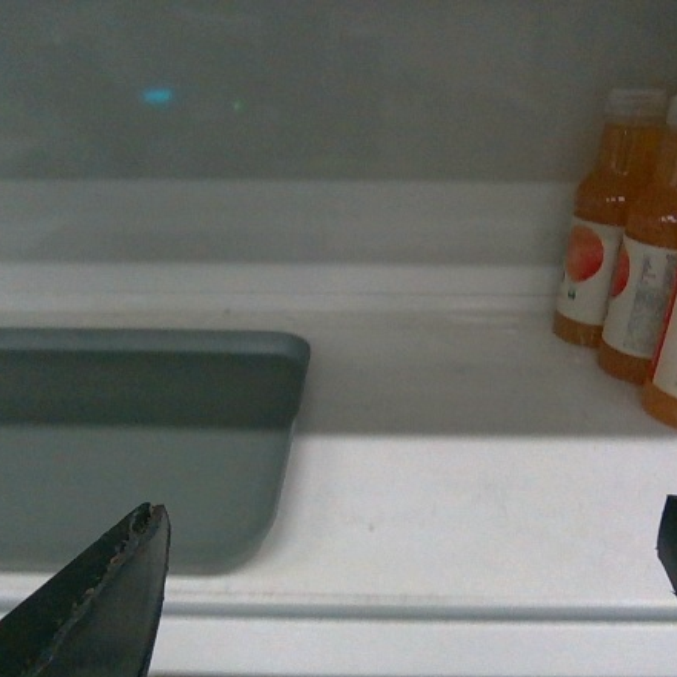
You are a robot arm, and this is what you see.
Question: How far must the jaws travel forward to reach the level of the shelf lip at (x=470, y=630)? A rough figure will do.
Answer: 11 centimetres

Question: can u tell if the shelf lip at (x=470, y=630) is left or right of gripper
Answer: right

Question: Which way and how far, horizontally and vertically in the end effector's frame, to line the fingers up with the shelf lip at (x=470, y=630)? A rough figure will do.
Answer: 4 centimetres right, 17 centimetres down

